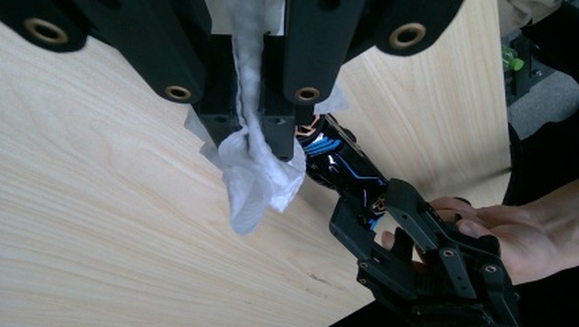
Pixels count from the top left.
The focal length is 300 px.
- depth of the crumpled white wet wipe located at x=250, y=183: 95 millimetres
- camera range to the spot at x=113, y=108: 162 millimetres
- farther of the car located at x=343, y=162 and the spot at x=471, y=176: The spot at x=471, y=176
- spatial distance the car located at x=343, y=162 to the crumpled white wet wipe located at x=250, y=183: 103 millimetres
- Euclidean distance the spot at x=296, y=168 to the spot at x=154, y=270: 225 millimetres
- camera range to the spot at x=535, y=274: 221 millimetres
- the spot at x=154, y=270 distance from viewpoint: 268 millimetres
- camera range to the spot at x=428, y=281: 209 millimetres
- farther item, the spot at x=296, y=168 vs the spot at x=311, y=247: The spot at x=311, y=247
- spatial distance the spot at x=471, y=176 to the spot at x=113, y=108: 341 millimetres
